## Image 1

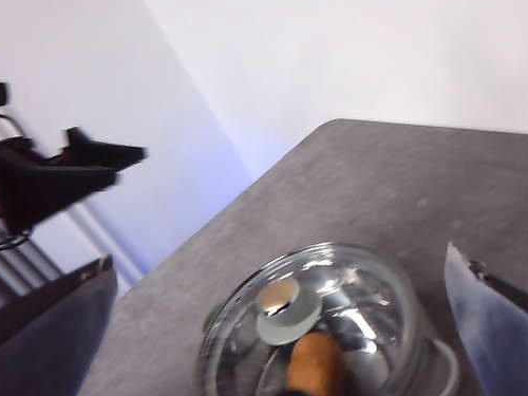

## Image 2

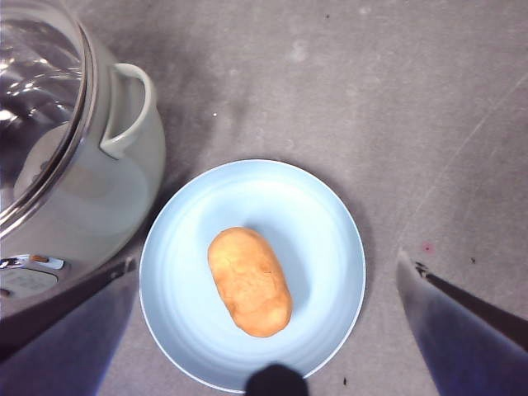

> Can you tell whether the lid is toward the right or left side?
left
